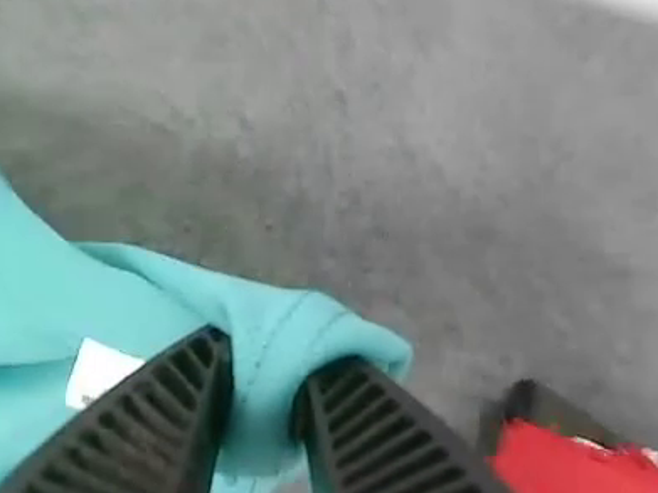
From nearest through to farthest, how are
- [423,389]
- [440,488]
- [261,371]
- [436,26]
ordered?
[440,488] → [261,371] → [423,389] → [436,26]

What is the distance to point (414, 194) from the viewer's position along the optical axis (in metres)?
0.363

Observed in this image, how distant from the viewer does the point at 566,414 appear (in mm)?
323

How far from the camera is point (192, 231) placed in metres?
0.342

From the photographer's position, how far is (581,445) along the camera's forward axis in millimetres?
275

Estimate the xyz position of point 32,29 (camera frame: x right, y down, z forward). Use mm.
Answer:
(-140, -103, 356)

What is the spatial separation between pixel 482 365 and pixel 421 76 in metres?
0.146

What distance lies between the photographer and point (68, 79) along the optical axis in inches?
13.84

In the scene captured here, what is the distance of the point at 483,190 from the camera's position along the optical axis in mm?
369

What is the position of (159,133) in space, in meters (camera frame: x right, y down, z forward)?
(-0.079, -0.053, 0.351)

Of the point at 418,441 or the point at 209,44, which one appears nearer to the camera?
the point at 418,441

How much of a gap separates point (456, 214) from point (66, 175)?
182 mm

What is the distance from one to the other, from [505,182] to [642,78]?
10.3cm

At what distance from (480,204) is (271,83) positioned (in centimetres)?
11.8

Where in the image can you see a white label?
(91, 374)

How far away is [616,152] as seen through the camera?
38.8cm

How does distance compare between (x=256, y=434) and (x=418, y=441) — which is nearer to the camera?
(x=418, y=441)

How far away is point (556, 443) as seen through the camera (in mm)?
273
